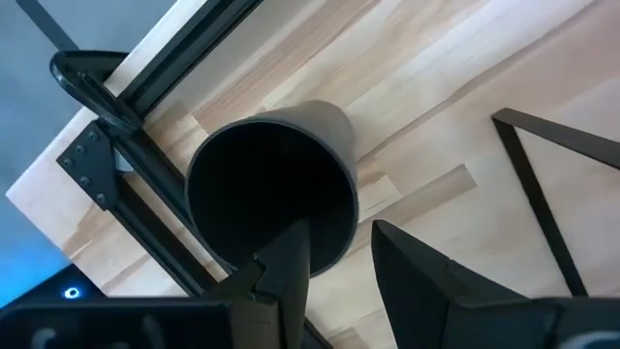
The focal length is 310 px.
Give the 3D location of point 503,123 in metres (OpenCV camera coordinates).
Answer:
(0.140, -0.040, 0.230)

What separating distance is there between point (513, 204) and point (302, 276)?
0.230 meters

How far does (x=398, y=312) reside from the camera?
3.19 inches

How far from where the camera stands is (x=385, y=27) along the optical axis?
22.2 centimetres

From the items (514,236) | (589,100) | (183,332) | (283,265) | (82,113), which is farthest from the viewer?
(82,113)

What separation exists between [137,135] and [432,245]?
0.281 metres

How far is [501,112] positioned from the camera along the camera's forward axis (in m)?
0.227

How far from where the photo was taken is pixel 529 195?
243mm

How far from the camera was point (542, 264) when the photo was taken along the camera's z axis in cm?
25.9

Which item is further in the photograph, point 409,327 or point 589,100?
point 589,100

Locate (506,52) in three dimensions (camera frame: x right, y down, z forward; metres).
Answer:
(0.134, -0.086, 0.215)

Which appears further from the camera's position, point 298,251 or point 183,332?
point 298,251

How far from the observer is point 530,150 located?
23.2 cm

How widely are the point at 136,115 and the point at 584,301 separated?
301mm

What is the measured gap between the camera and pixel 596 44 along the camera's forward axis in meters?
0.203

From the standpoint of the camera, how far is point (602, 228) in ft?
0.789

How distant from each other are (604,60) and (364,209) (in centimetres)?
19.4

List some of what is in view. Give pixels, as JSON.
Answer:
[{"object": "black cup", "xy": [276, 189]}]
